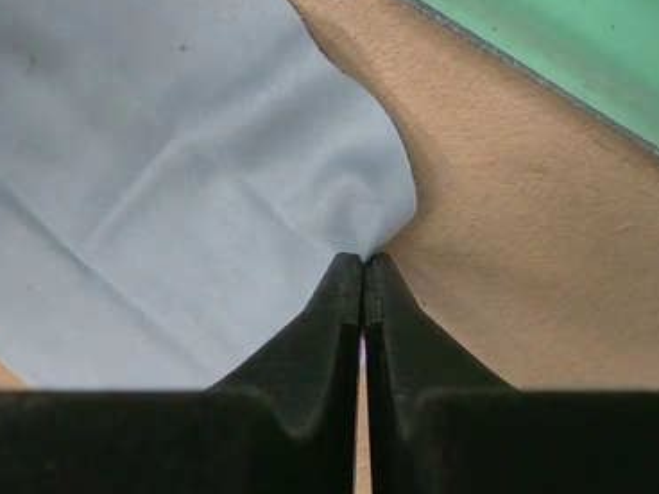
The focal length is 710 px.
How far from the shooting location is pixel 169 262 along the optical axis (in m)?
0.176

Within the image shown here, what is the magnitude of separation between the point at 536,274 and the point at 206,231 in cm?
7.6

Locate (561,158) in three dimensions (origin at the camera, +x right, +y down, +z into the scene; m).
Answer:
(0.047, -0.018, 0.139)

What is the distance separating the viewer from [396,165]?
0.146m

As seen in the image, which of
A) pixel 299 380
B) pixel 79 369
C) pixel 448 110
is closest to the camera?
pixel 299 380

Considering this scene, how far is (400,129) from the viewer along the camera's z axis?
14.5 centimetres

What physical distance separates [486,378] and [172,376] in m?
0.126

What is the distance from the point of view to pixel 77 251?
0.182 metres

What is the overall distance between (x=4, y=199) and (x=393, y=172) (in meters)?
0.101

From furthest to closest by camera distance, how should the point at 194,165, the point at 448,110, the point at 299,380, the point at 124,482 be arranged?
the point at 194,165 > the point at 448,110 > the point at 299,380 > the point at 124,482

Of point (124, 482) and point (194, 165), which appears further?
point (194, 165)

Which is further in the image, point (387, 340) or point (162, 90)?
point (162, 90)

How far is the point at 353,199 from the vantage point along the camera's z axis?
15.1cm

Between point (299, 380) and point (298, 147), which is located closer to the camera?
point (299, 380)

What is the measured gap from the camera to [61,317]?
19.3 cm

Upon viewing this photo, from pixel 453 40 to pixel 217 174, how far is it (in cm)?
6.1

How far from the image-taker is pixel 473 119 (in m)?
0.140

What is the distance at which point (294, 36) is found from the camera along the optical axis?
14.2 centimetres

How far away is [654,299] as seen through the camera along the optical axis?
0.483 ft

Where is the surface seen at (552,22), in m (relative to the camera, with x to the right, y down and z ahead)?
(0.041, -0.041, 0.124)

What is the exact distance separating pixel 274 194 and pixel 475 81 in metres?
0.051

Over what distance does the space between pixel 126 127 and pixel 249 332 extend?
0.058 meters

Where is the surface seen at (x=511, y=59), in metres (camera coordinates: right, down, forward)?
(0.031, -0.032, 0.117)
